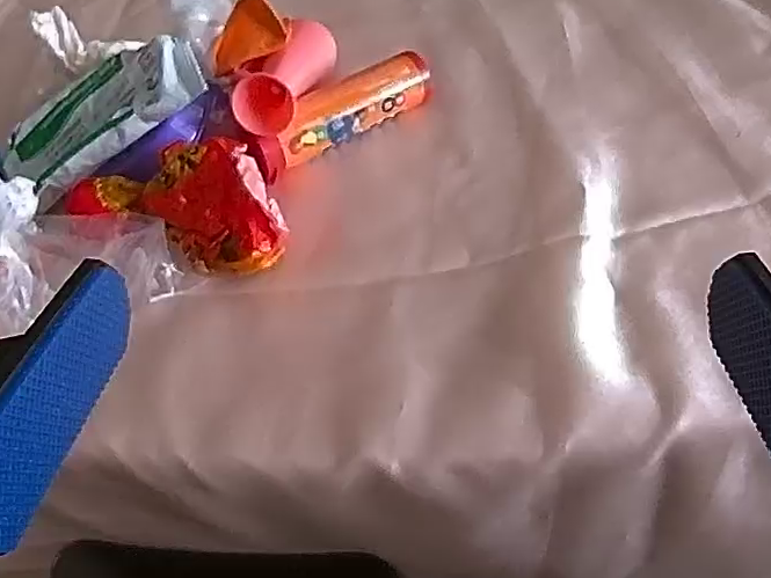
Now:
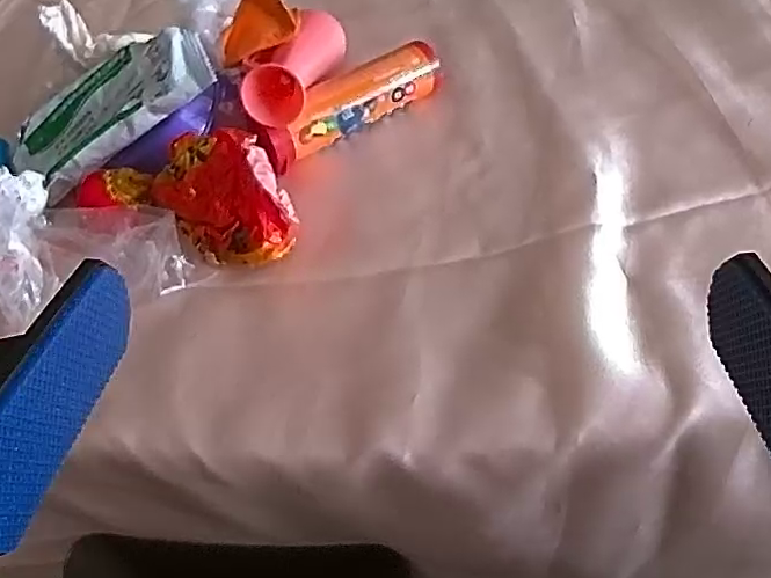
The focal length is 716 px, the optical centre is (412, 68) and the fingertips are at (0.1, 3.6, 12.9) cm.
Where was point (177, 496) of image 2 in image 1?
[165, 503]
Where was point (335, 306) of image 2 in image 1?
[324, 314]
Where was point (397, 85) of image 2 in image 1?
[387, 95]
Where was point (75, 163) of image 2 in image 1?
[66, 170]
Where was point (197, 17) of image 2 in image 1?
[189, 26]
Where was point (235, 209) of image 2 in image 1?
[225, 217]
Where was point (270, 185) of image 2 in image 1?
[260, 194]
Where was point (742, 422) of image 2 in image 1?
[732, 429]
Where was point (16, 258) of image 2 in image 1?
[6, 264]
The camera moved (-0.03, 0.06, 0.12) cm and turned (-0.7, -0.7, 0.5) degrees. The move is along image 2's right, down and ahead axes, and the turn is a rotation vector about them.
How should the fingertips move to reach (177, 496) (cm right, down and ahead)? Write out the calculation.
Match in image 1: (165, 503)
Lens distortion: too large to triangulate
Depth: about 21.7 cm
Right of the camera: about -8.6 cm
Down from the camera: about 15.6 cm
From the fingertips = (right, down, depth) - fingertips = (-8.6, 15.6, 21.7) - (0.1, 3.6, 12.9) = (-8.7, 12.0, 8.8) cm
Between the fingers? no
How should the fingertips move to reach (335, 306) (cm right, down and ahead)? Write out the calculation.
Match in image 1: (324, 314)
Lens distortion: small
Without the rotation = (324, 314) rotated by (0.7, 0.7, -0.5) degrees = (335, 305)
Disparity in y = 305 - 306 = -1 px, too small to triangulate
Depth: about 25.6 cm
Right of the camera: about -2.9 cm
Down from the camera: about 8.9 cm
From the fingertips = (right, down, depth) - fingertips = (-2.9, 8.9, 25.6) - (0.1, 3.6, 12.9) = (-3.0, 5.3, 12.7) cm
Between the fingers? no
